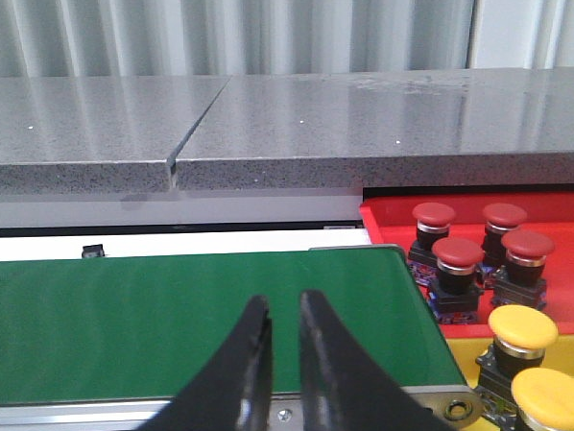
### dist the point at x=537, y=267 to the point at x=562, y=6?
A: 1402 millimeters
B: 551 millimeters
C: 345 millimeters
D: 879 millimeters
D

### how far is it the point at x=4, y=238 to the point at x=487, y=336
A: 533 millimeters
B: 819 millimeters
C: 347 millimeters
D: 225 millimeters
A

### Okay, the point at x=562, y=6 versus the point at x=4, y=238: which one's closer to the camera?
A: the point at x=4, y=238
B: the point at x=562, y=6
A

### So how far is the point at x=163, y=318 from the point at x=39, y=70?
A: 611 millimeters
B: 1033 millimeters
B

### From the camera, how far is the point at x=163, y=318?
A: 316 millimeters
B: 147 millimeters
A

### Determine whether the point at x=39, y=70 or the point at x=9, y=238 is closer to the camera.
A: the point at x=9, y=238
B: the point at x=39, y=70
A

### Find out if the point at x=537, y=267 is farther than 200 millimeters from the camera
A: Yes
B: No
A

### distance camera the point at x=487, y=336
A: 1314 millimeters
B: 678 millimeters
C: 350 millimeters
D: 2547 millimeters
C

